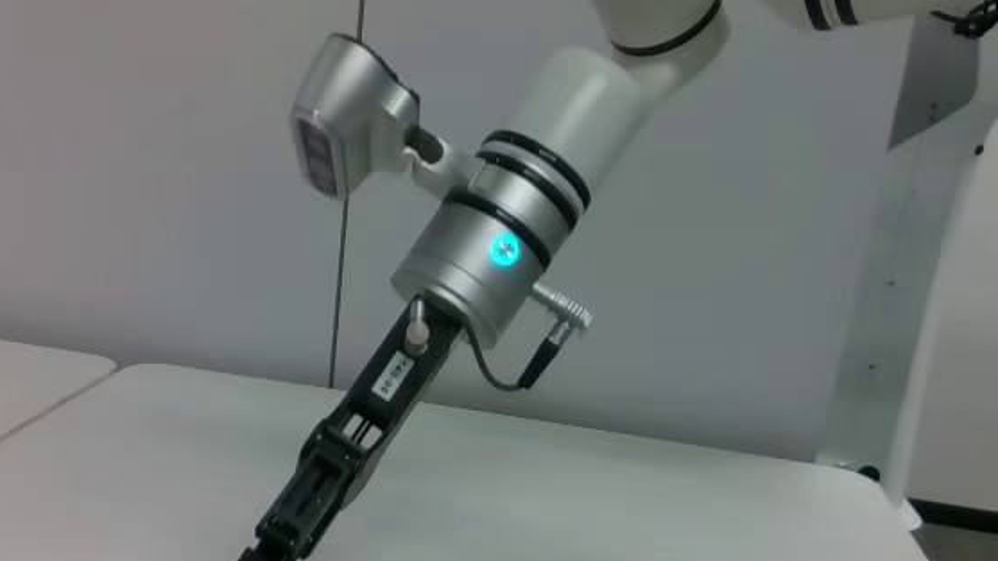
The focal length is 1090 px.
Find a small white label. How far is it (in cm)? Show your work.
Pixel: (398, 368)
Edge pixels: (380, 395), (406, 356)
Span in the image = √((406 - 380)² + (395 - 356)²) = 47 px
Physical span ≈ 2.1 cm
Distance from the camera = focal length · physical span / span in the image = 1090 · 2.1 / 47 = 48.7 cm
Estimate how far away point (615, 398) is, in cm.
85.5
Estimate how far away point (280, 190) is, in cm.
85.2
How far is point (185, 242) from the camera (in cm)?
87.2
